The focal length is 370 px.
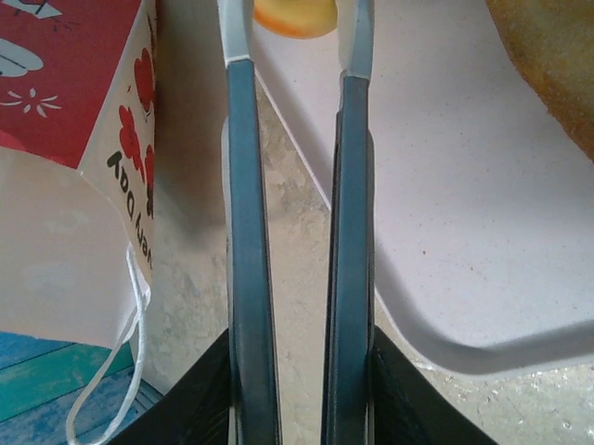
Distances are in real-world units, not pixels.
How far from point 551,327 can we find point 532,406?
3.9 centimetres

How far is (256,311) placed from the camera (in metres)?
0.07

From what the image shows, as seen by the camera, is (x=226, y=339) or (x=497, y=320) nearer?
(x=226, y=339)

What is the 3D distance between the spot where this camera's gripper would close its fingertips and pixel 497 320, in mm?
102

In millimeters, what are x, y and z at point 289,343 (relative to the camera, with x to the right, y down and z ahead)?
(-6, 93, 276)

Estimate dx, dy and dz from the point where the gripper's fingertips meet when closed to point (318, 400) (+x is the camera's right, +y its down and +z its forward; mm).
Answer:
(14, 98, 165)

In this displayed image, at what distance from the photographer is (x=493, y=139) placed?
14.2cm

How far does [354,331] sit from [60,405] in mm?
755

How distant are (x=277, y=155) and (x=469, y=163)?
0.13 metres

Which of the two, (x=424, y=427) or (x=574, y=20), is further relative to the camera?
(x=574, y=20)

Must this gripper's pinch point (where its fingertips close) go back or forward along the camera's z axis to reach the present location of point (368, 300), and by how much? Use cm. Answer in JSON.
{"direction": "back", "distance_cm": 1.8}

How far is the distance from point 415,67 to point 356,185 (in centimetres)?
10.6

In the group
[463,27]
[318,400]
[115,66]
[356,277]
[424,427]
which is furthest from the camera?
[318,400]

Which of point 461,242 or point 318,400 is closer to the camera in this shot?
point 461,242

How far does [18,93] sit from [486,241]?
9.08 inches

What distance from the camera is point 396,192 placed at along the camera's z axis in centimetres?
17.9

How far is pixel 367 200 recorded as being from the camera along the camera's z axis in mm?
82

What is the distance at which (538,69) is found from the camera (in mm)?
94

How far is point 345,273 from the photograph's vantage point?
0.08m

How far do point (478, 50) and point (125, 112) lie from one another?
194 mm

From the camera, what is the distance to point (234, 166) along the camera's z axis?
81 millimetres

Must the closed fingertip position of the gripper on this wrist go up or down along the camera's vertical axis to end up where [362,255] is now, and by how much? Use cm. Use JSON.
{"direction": "up", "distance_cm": 2.5}

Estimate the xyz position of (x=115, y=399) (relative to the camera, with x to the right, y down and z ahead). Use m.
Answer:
(-0.345, 0.339, 0.683)

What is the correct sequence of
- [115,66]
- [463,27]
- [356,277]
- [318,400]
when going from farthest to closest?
[318,400]
[115,66]
[463,27]
[356,277]

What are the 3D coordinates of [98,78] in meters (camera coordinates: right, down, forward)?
(-0.111, -0.080, 0.202)

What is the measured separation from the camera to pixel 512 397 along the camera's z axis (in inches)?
6.16

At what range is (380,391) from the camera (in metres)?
0.07
